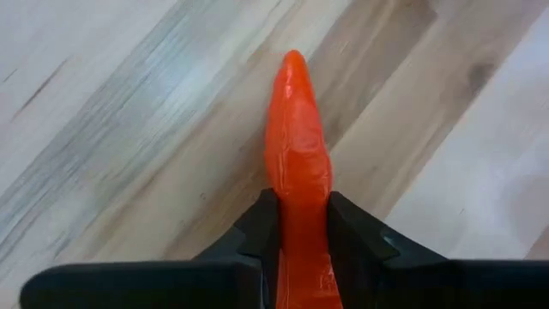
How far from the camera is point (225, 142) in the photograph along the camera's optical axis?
11.6cm

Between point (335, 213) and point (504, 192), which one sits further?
point (504, 192)

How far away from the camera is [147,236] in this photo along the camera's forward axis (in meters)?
0.113

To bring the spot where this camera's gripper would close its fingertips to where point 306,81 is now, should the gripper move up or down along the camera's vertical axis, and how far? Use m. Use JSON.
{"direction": "up", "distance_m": 0.047}

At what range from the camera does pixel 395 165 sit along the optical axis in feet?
0.442

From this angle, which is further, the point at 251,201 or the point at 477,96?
the point at 477,96

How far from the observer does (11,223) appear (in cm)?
10.2

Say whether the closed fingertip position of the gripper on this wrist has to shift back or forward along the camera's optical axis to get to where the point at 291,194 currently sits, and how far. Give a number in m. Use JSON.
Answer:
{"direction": "back", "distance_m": 0.017}

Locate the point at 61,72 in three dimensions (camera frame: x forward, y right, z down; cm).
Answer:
(10.1, -7.9, -3.1)

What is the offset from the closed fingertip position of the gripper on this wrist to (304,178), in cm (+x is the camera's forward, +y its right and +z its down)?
(-1.7, -0.1, -1.2)

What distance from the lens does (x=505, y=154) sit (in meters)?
0.149

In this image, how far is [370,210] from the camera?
0.440ft

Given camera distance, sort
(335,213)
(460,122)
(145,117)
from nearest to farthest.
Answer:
1. (335,213)
2. (145,117)
3. (460,122)

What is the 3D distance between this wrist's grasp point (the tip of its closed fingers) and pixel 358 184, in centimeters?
3.6

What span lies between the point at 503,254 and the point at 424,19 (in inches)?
5.35

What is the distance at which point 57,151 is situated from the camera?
0.338 ft

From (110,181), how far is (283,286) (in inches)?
3.03

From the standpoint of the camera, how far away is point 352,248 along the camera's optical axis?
0.076m

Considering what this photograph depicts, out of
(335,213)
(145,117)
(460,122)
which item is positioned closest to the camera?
(335,213)

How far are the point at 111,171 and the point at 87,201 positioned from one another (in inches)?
0.58

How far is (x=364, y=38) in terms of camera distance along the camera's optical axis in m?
0.125

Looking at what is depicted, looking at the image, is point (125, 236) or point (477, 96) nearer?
point (125, 236)

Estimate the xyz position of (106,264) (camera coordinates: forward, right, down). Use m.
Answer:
(0.036, -0.022, 0.014)

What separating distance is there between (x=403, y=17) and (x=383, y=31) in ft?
0.042

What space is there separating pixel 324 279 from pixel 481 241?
4.38 inches

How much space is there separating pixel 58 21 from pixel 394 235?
13.2 cm

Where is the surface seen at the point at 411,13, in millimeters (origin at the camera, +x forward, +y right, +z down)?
(129, 63, -68)
